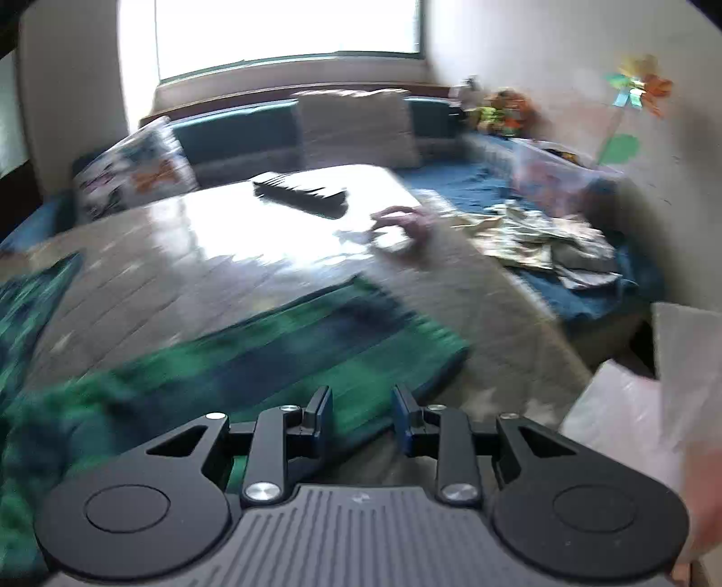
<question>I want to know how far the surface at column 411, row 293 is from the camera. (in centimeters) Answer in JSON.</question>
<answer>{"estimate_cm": 25}</answer>
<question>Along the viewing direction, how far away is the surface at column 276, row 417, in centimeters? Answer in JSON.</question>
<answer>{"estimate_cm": 9}</answer>
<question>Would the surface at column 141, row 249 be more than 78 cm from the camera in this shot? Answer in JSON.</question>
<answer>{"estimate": false}</answer>
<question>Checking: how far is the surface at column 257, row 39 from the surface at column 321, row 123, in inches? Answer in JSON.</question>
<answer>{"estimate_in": 48}</answer>
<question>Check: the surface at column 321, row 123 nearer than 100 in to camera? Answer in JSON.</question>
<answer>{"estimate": true}</answer>
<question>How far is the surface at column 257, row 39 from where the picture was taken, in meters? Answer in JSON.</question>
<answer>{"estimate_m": 1.77}</answer>
